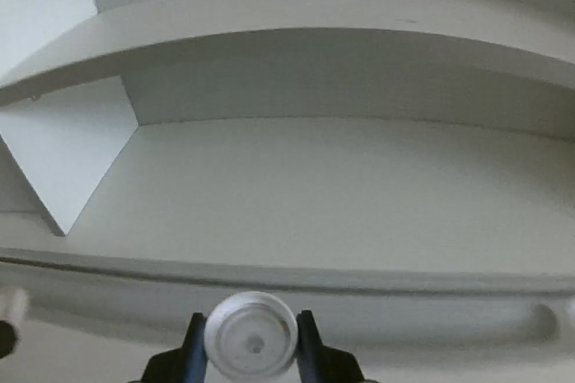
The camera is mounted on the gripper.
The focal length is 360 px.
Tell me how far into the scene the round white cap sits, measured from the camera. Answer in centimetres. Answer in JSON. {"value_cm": 11.1}
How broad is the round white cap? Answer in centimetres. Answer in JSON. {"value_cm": 2.9}
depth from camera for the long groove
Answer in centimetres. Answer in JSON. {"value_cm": 16.7}
